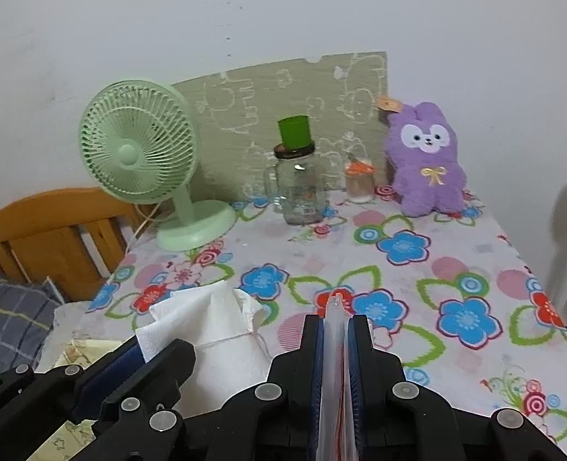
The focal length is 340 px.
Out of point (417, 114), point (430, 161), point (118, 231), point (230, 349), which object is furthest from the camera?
point (118, 231)

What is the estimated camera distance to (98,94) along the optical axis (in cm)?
43.8

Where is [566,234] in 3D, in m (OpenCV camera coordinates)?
(0.768, 0.003, 0.682)

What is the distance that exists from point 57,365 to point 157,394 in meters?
0.263

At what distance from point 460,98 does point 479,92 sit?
4.5 cm

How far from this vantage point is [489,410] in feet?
0.789

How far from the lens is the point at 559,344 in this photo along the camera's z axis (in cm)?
26.8

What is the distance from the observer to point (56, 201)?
0.780 meters

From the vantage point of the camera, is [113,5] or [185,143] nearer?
[185,143]

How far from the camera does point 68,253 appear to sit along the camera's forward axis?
876 mm

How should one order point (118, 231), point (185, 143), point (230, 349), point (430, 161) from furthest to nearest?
1. point (118, 231)
2. point (430, 161)
3. point (185, 143)
4. point (230, 349)

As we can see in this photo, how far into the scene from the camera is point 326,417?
0.096 m

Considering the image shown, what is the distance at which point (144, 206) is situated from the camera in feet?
2.484

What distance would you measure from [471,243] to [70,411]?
0.529 m

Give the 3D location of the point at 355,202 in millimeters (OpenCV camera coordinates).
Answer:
(140, -55, 645)

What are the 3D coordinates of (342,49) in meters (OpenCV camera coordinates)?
(0.101, -0.345, 0.568)

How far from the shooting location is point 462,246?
1.521ft

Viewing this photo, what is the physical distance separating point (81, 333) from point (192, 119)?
1.252 feet

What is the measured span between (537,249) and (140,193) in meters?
0.949

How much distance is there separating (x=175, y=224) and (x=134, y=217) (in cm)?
17.8

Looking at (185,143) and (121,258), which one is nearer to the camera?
(185,143)

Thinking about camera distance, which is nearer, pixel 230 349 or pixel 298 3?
pixel 230 349

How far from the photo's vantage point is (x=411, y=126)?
22.07 inches
